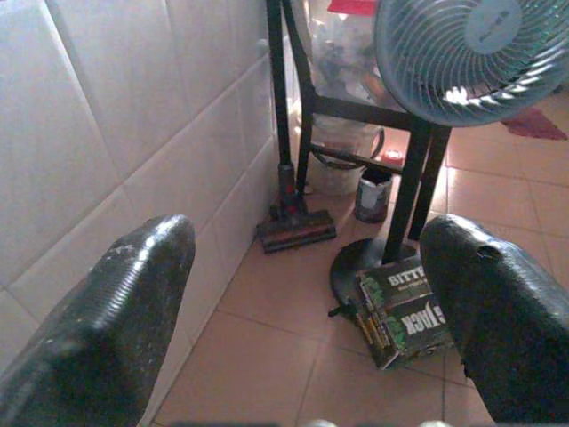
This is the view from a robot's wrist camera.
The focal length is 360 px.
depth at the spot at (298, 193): 41.7 inches
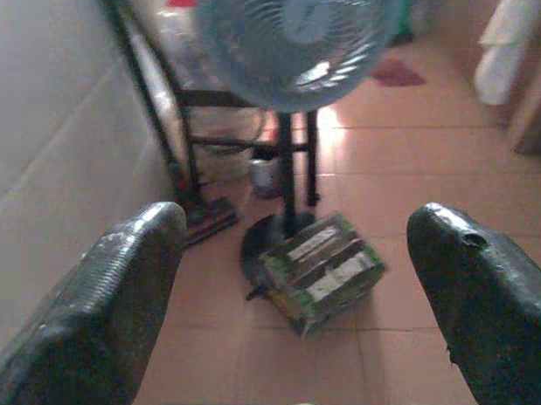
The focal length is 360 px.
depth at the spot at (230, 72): 17.2 inches
